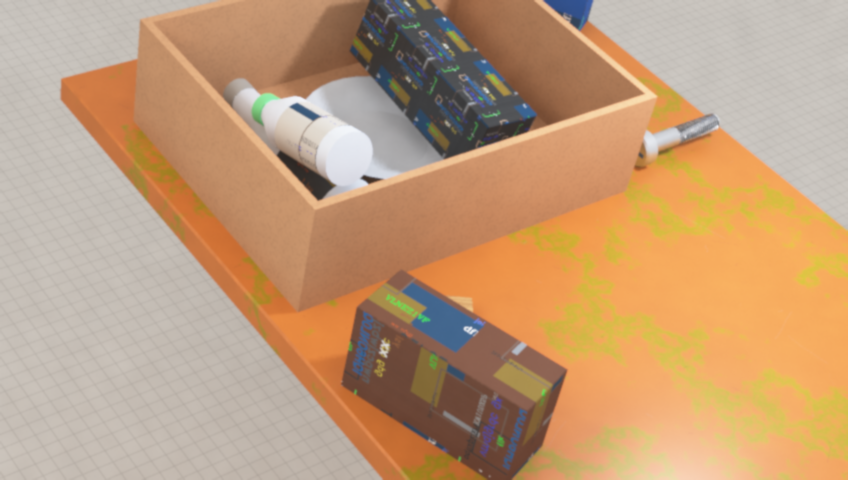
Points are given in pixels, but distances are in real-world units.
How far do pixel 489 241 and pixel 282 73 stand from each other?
29.7cm

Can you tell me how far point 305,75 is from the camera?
1630 mm

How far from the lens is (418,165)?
5.056ft

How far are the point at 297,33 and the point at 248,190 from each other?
0.265 m

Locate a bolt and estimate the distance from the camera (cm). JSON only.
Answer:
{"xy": [675, 137], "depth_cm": 162.8}

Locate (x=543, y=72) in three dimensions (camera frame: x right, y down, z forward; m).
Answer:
(0.125, -0.175, 1.623)

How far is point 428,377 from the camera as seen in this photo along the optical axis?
1.243 m

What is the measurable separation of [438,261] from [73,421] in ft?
3.185

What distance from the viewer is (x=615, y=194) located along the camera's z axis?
5.173ft

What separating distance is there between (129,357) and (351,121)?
0.904 meters

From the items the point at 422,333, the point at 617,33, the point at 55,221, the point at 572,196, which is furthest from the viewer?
the point at 617,33

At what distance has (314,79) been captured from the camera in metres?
1.632

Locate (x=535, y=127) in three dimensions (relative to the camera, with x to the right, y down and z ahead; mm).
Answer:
(117, -118, 1636)

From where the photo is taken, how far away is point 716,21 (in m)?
3.391

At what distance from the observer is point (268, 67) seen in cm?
158.9

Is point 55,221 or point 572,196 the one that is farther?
point 55,221

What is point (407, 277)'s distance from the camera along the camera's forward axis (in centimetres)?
128.8

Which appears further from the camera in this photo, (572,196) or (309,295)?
(572,196)
